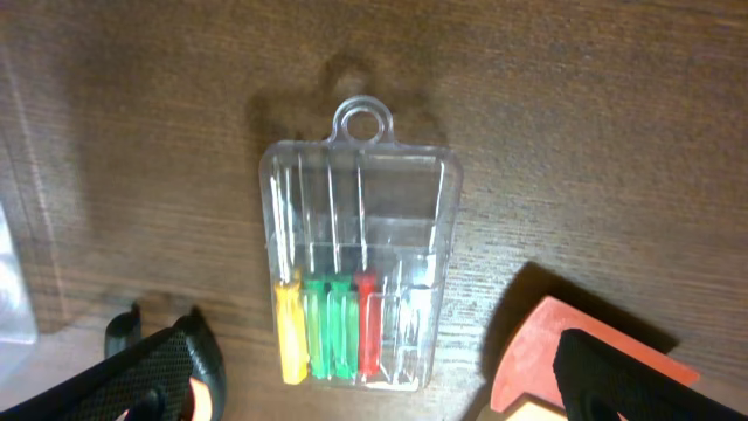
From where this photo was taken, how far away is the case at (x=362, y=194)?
roughly 0.156 m

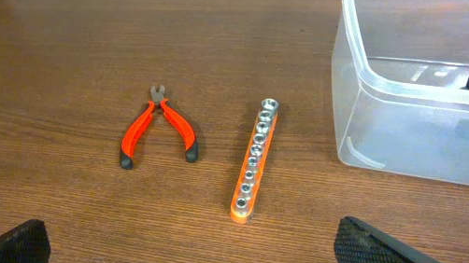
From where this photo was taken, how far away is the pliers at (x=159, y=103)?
roughly 0.321 m

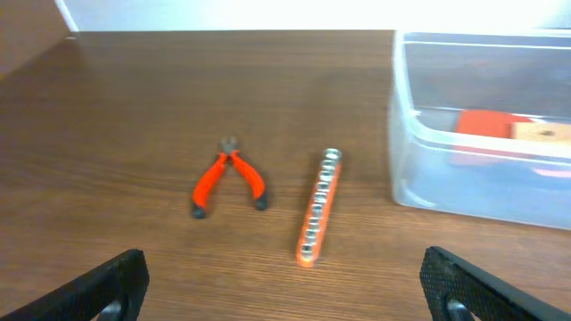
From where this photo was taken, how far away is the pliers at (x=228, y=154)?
roughly 0.323 m

